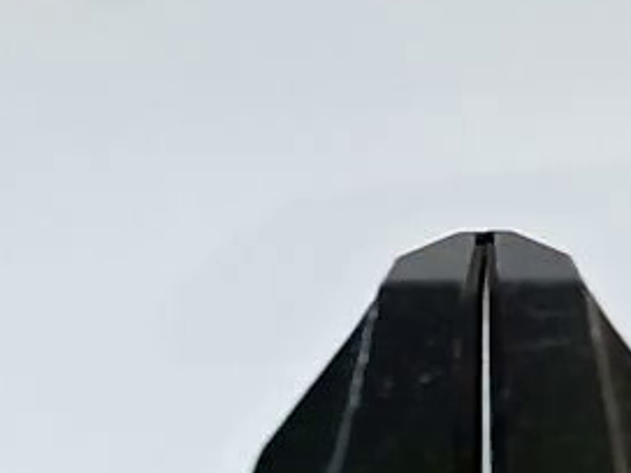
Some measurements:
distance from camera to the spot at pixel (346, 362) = 7 cm
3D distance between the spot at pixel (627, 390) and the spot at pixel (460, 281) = 2 cm
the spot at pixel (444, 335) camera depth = 7 cm
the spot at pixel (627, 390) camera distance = 6 cm
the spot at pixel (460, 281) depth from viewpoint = 8 cm
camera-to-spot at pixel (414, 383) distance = 7 cm
